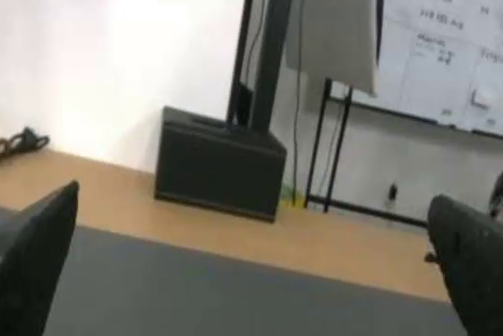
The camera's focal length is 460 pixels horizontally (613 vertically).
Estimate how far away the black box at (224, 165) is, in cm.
72.5
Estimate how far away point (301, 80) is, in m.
2.973
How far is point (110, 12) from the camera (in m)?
0.781
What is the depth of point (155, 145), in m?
0.837
